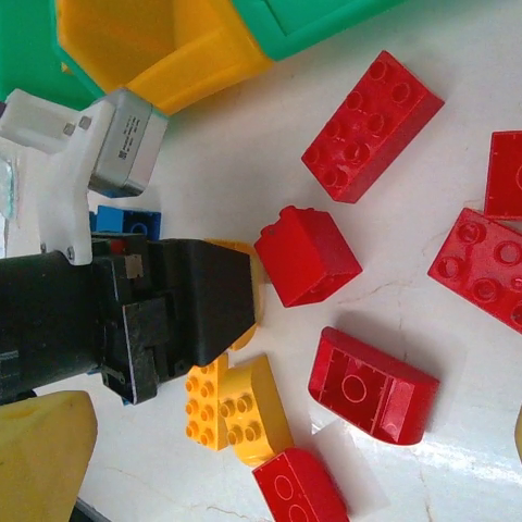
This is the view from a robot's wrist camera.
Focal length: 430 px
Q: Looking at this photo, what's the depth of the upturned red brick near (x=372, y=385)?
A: 19.3 cm from the camera.
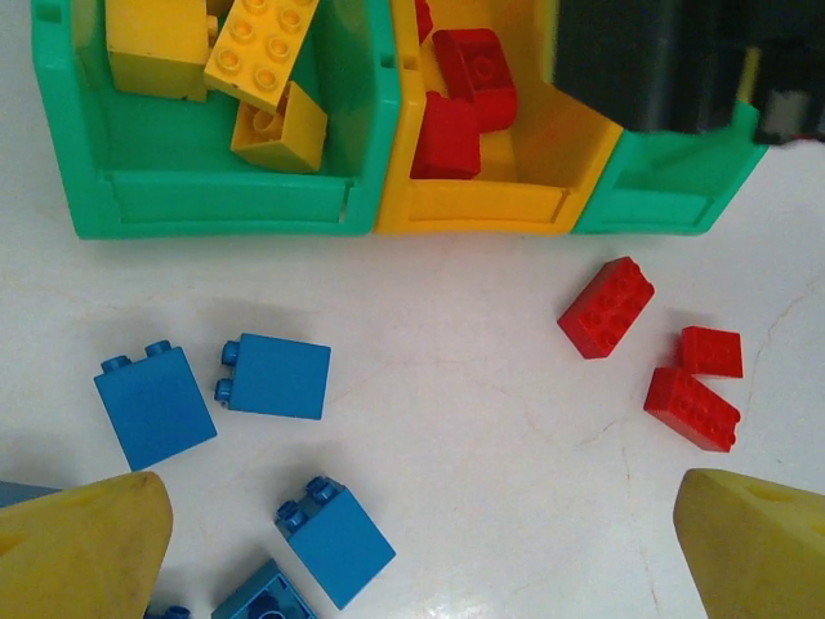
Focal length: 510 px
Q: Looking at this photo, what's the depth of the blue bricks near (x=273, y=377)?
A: 21.0 cm from the camera.
